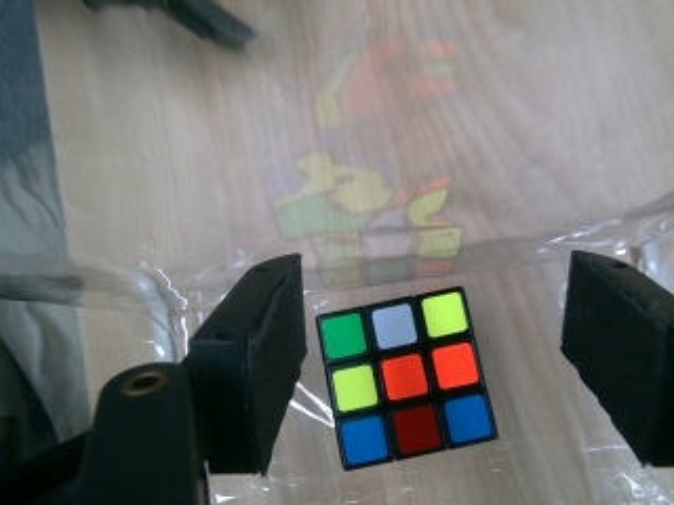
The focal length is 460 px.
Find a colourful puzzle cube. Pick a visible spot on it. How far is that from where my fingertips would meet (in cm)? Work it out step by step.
Where the fingertips would meet: at (433, 288), depth ≈ 11.2 cm
Colourful puzzle cube: at (399, 352), depth ≈ 16.3 cm
Forward = object depth - fingertip depth = 16.3 - 11.2 = 5.1 cm
Right of the fingertips ≈ -0.8 cm
Down from the fingertips ≈ 2.7 cm
Total distance = √(forward² + right² + down²) = √(5.1² + (-0.8)² + 2.7²) = 5.8 cm
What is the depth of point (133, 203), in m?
0.233
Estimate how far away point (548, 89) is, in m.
0.236
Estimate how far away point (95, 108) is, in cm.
24.0
